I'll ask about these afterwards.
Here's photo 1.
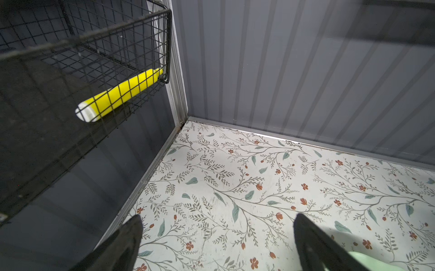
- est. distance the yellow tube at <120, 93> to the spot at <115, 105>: 11 mm
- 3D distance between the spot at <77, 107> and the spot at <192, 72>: 411 mm
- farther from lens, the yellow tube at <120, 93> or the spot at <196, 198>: the spot at <196, 198>
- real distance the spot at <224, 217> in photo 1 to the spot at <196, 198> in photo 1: 79 mm
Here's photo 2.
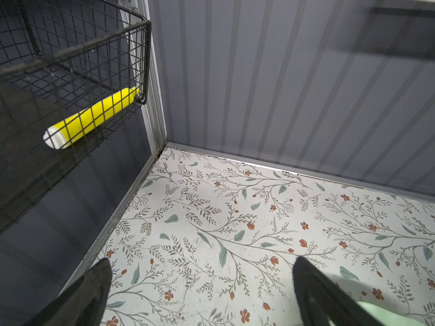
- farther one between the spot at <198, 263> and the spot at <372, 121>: the spot at <372, 121>
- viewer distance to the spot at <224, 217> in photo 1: 342 mm
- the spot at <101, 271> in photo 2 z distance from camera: 80 mm
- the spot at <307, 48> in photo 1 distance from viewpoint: 366 mm
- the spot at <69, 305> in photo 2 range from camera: 61 mm
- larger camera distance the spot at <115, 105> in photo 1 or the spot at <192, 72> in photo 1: the spot at <192, 72> in photo 1
